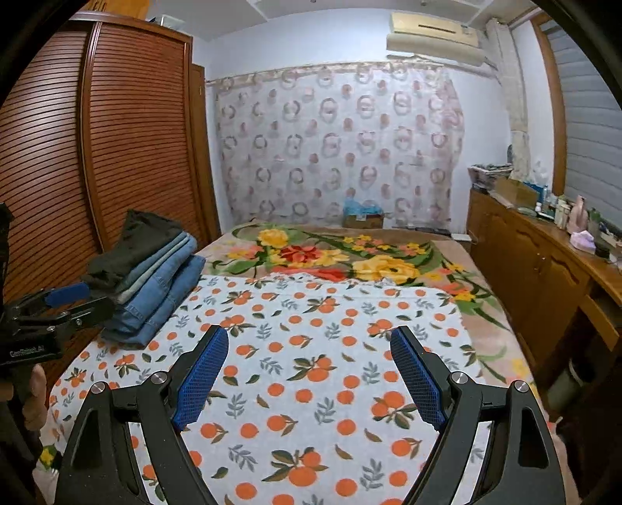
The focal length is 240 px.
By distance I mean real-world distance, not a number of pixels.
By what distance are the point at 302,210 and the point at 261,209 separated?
41.4cm

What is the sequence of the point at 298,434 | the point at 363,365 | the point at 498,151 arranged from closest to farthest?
the point at 298,434, the point at 363,365, the point at 498,151

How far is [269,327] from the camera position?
1.264ft

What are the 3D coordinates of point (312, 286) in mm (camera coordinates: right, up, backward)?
(8, -41, -484)

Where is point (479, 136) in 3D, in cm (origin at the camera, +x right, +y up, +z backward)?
(147.7, 112.4, -147.1)

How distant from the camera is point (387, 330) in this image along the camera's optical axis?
359mm

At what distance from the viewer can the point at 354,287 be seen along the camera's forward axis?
467mm

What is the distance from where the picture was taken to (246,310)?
42.8 centimetres

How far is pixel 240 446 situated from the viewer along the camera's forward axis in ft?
0.677

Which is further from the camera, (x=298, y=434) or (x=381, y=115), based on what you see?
(x=381, y=115)

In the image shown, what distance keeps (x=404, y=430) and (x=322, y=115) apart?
212.2 cm

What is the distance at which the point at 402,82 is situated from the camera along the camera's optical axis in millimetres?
1454

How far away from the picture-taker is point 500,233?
127.3cm

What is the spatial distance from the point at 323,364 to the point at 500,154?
2.344m

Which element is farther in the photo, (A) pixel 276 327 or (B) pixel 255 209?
(B) pixel 255 209

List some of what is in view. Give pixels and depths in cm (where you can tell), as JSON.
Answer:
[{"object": "ring-pattern curtain", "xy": [338, 148]}, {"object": "floral blanket", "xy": [350, 256], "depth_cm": 119.4}]

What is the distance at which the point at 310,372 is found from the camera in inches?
11.87

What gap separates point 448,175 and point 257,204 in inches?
69.60
